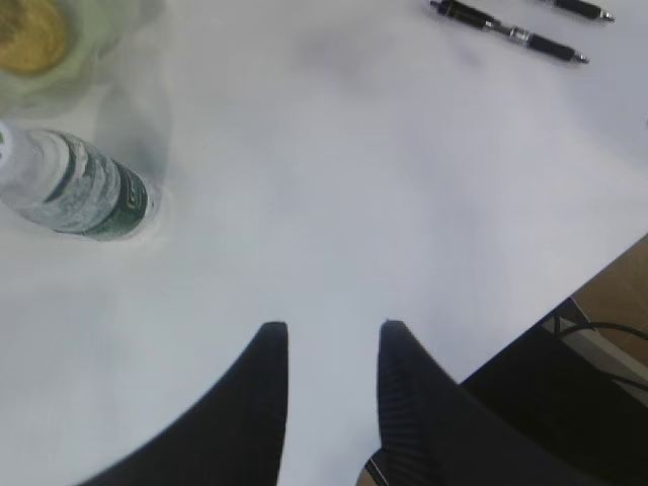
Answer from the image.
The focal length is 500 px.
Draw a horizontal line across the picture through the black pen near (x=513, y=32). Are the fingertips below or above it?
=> below
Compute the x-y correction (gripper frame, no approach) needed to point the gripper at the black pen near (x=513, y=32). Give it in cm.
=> right by 15.9, up by 7.3
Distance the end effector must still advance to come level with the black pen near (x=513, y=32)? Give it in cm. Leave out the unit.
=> 36.7
